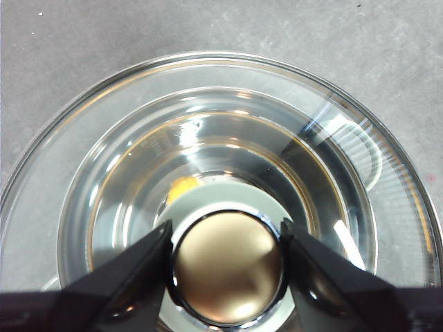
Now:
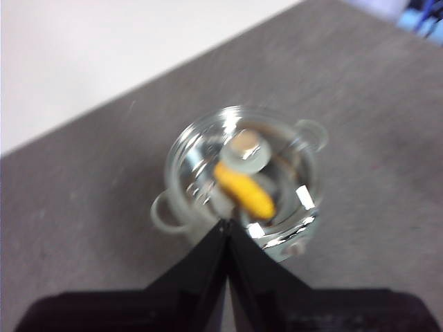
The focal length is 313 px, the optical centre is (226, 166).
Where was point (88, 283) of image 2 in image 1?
out of view
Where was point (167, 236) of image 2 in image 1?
hidden
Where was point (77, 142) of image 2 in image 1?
out of view
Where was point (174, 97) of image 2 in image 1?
[119, 11]
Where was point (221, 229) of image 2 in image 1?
on the gripper
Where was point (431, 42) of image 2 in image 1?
out of view
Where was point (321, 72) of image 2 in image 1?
out of view
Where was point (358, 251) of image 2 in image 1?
hidden
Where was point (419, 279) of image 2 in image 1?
out of view
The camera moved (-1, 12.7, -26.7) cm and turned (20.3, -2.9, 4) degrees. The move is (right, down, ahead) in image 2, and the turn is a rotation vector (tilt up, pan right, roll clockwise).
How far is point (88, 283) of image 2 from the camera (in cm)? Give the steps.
Match in image 1: out of view, so can't triangulate
Depth ~ 53.2 cm
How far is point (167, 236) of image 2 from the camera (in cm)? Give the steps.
Match in image 1: hidden, so can't triangulate
Depth ~ 57.0 cm
